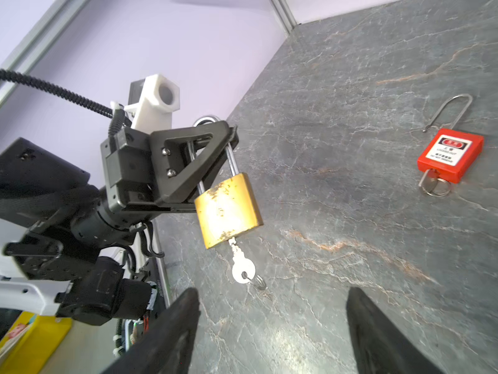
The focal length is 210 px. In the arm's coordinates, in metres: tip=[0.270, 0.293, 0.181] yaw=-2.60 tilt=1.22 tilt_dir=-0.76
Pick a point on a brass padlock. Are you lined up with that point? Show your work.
Brass padlock: at (226, 205)
Spot straight below the gripper: (370, 327)
Error right in the image ~ -0.056 m
Error up in the image ~ 0.073 m
Image right, in the arm's axes = (cos(yaw), sin(yaw)) = (cos(-2.60), sin(-2.60)) = (-0.857, -0.516)
Image up, in the arm's axes = (-sin(yaw), cos(yaw)) = (0.516, -0.857)
Move = error right * image right + error up * image up = -0.056 * (-0.857, -0.516) + 0.073 * (0.516, -0.857) = (0.086, -0.034) m
Target = tip + move = (0.270, 0.293) + (0.086, -0.034) = (0.356, 0.259) m
Length of the move = sqrt(0.086**2 + (-0.034)**2) = 0.092 m
Lined up (within 0.02 m)? 0.092 >= 0.02, so no
